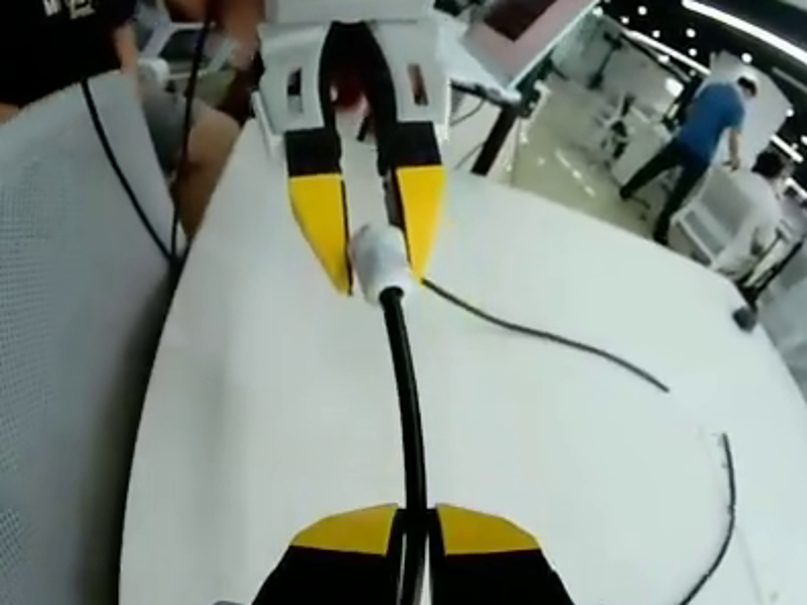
A grasp on the gland requires a jaw opening of about 2.0 cm.
From the viewpoint of this photo, the gland is 15.5 cm away.
